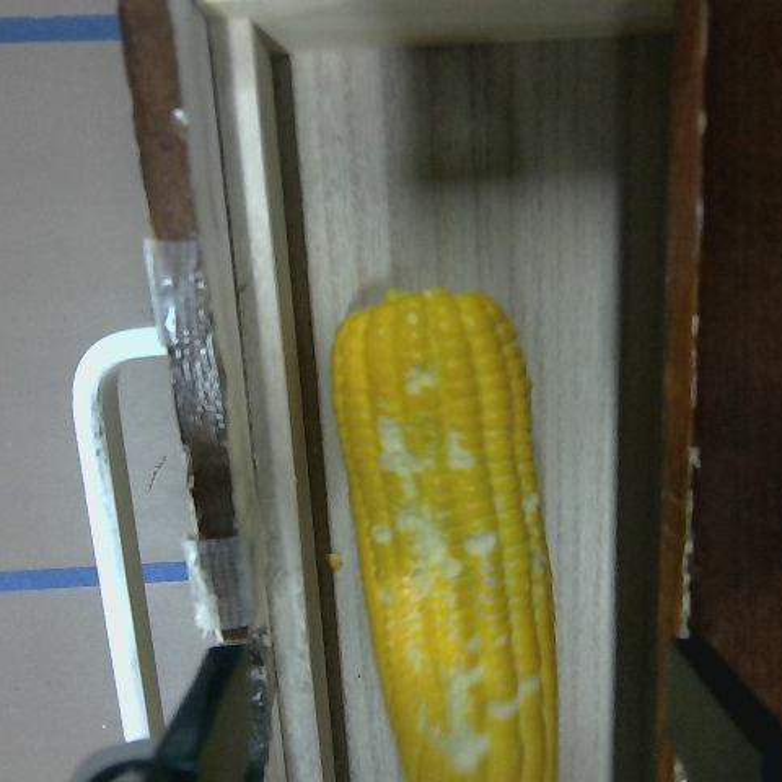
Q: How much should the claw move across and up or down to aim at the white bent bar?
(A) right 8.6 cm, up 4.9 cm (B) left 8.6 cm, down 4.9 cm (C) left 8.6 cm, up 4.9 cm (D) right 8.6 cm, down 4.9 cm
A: C
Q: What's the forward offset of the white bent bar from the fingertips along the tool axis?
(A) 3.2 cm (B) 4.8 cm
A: A
